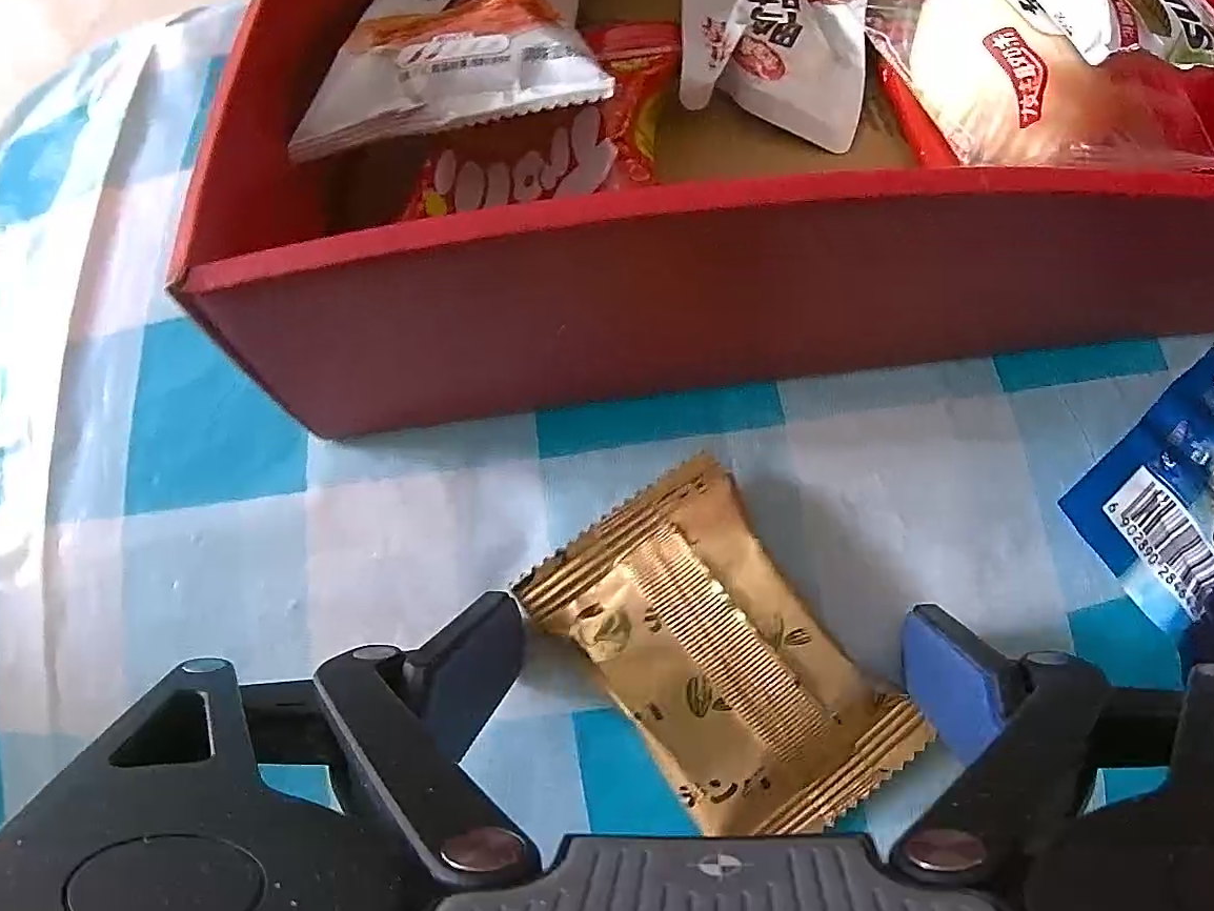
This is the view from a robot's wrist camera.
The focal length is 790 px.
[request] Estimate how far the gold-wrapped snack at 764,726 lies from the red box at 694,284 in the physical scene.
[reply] 8.3 cm
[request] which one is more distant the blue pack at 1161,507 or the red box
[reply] the blue pack
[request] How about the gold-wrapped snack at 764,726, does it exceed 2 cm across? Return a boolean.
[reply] true
